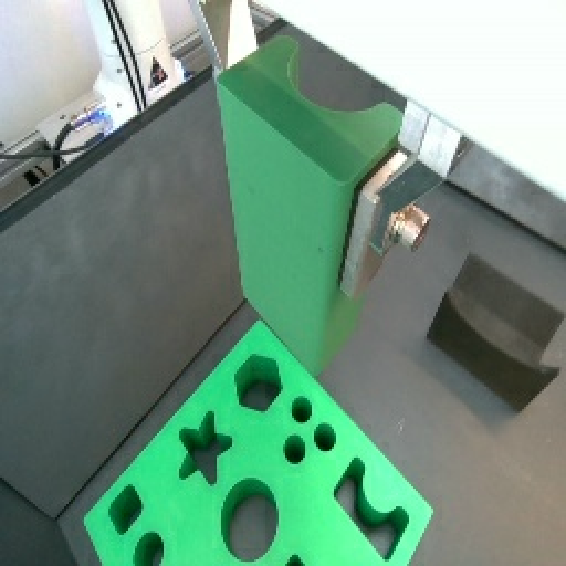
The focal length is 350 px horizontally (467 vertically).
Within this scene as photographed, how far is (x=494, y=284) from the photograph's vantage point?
0.452 meters

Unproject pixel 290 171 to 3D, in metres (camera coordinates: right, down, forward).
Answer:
(0.005, -0.029, 0.119)

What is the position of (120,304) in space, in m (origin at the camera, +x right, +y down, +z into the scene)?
(-0.179, 0.016, 0.396)

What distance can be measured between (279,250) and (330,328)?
3.7 cm

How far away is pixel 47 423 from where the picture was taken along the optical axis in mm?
358

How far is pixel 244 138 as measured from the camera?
13.2 centimetres

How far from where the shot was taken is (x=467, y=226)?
537 millimetres

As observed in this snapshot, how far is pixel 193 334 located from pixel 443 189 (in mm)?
442

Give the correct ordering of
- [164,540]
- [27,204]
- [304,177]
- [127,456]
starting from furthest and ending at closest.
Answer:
1. [127,456]
2. [27,204]
3. [164,540]
4. [304,177]

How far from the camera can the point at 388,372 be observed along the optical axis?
0.430 m

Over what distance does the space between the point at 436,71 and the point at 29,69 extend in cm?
90.7

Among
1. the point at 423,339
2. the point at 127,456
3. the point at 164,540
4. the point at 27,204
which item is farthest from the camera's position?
the point at 423,339

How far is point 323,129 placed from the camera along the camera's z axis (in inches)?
4.56

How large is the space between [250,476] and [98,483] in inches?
7.17

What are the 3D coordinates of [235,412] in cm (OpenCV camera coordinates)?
(-4.3, 10.0, 36.2)

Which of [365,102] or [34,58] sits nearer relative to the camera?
[365,102]

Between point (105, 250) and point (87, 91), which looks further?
point (87, 91)

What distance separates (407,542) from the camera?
301mm

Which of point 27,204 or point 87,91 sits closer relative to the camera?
point 27,204

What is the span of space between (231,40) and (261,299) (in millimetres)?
94

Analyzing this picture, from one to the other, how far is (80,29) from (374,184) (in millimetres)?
905

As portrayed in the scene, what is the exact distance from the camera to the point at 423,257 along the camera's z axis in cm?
51.3

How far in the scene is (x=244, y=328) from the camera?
18.47 inches
